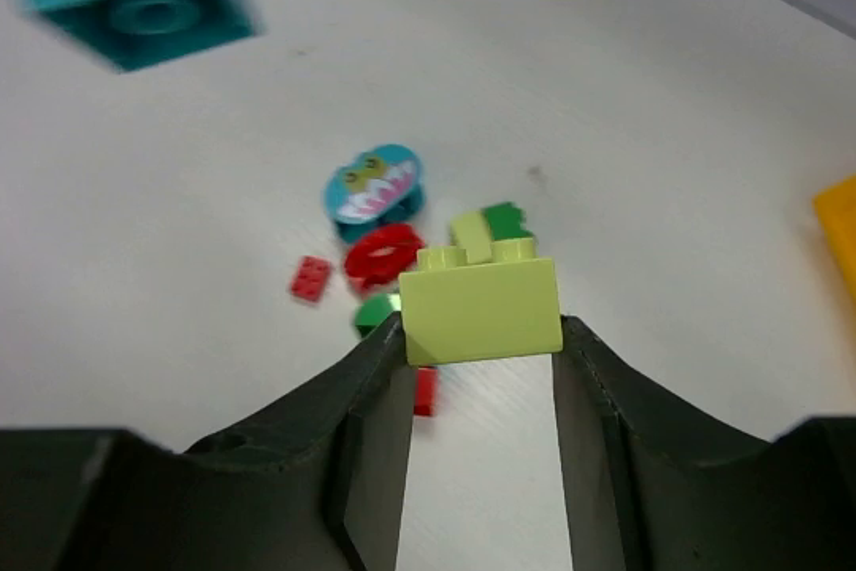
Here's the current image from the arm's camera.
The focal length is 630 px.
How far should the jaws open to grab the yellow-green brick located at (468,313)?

About 19 millimeters.

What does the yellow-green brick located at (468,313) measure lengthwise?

About 31 millimeters.

